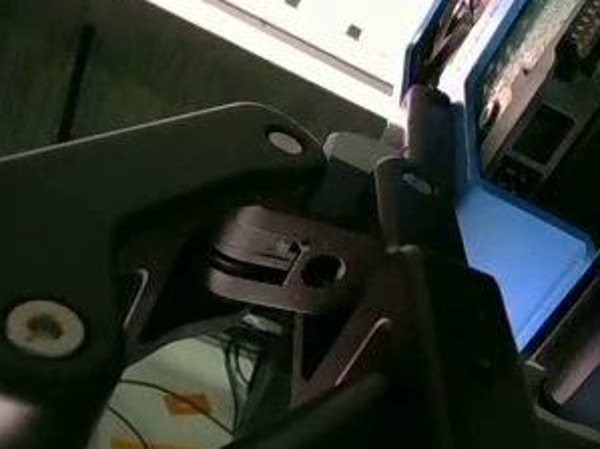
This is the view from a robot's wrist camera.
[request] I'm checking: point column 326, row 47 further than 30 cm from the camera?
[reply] yep
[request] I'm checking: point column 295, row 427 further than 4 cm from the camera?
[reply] yep
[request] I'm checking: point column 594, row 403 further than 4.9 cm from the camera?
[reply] yep
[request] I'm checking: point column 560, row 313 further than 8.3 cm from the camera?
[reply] yep
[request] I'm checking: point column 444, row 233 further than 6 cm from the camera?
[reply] yep
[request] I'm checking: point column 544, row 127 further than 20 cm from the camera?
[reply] nope
